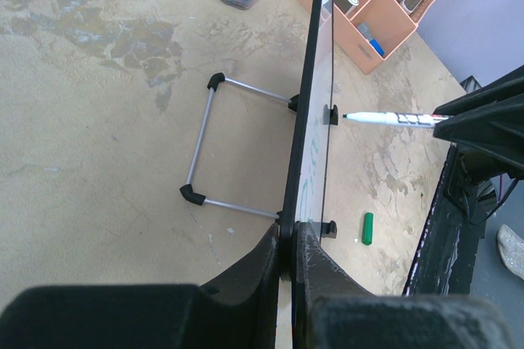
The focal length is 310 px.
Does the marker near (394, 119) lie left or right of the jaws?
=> right
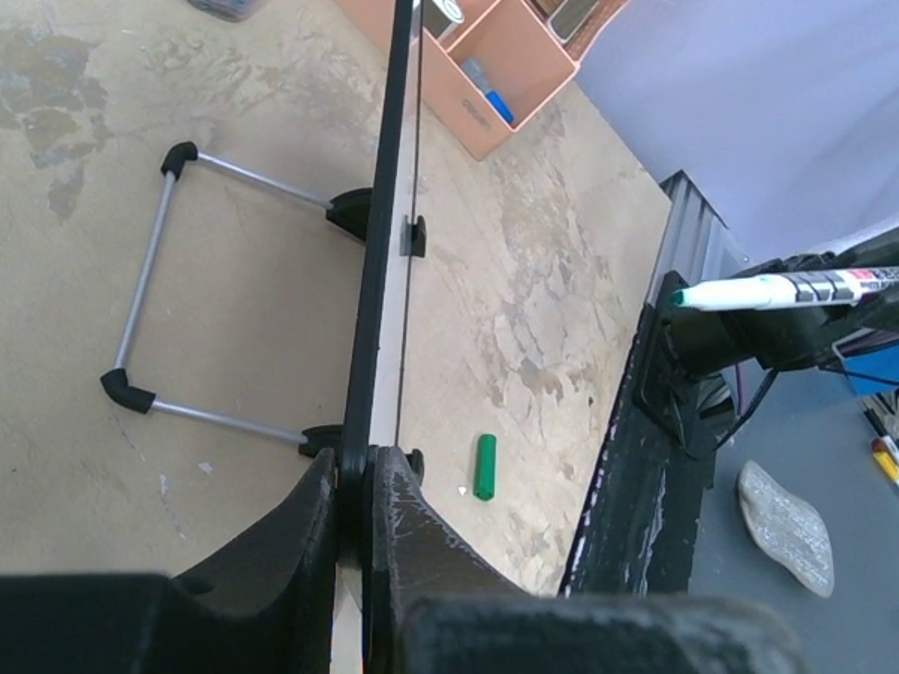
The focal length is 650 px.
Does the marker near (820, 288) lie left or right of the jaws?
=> right
